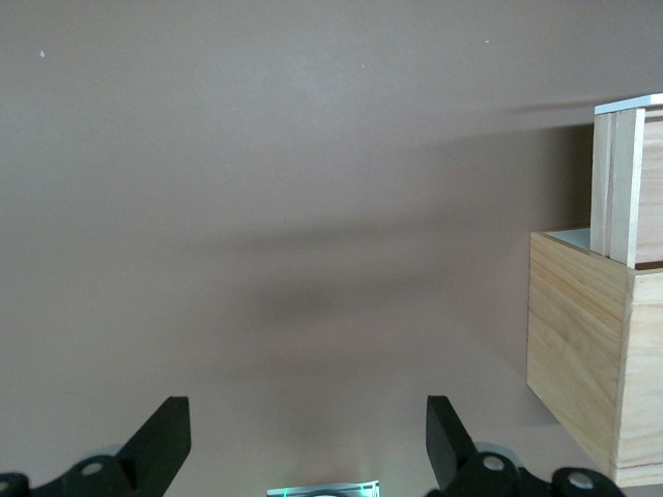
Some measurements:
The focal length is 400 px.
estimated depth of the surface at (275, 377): 63.6 cm.
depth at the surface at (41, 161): 53.4 cm.
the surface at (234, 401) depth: 64.6 cm.
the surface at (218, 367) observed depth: 62.8 cm.
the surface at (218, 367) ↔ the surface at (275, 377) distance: 9.1 cm.
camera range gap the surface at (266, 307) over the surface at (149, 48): 10.1 cm.
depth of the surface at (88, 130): 52.5 cm.
